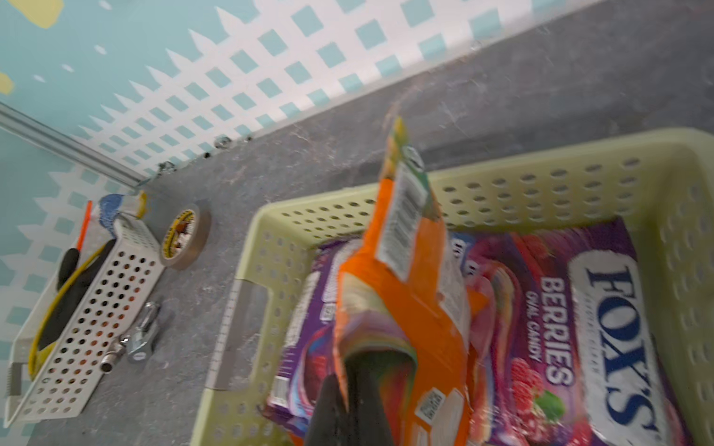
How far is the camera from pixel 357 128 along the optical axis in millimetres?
391

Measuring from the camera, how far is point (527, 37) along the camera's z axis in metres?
0.308

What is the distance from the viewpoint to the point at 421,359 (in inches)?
4.34

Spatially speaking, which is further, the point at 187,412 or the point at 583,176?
the point at 187,412

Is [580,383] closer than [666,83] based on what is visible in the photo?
Yes

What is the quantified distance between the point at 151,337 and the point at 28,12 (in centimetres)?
45.1

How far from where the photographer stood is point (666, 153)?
0.151 metres

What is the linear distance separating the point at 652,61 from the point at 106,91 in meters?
0.726

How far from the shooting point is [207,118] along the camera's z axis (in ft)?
1.852

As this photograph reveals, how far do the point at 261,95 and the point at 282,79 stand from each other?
2.14 inches

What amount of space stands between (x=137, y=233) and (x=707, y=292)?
0.660m

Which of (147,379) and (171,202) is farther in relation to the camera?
(171,202)

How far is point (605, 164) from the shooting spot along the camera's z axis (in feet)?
0.543

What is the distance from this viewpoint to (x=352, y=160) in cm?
37.4

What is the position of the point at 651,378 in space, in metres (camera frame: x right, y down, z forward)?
(0.139, 0.069, 0.155)

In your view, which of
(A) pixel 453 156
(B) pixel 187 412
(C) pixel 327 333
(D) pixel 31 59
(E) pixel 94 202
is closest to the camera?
(C) pixel 327 333

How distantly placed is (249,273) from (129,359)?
0.365m

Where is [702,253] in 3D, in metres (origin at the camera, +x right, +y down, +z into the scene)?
(0.148, 0.012, 0.140)

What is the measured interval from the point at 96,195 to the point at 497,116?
875 mm

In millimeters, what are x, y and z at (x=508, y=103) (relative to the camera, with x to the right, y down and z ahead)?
(137, -102, 292)

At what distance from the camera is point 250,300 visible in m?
0.272

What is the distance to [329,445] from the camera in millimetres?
67

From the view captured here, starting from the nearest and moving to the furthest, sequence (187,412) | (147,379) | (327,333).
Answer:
(327,333) → (187,412) → (147,379)
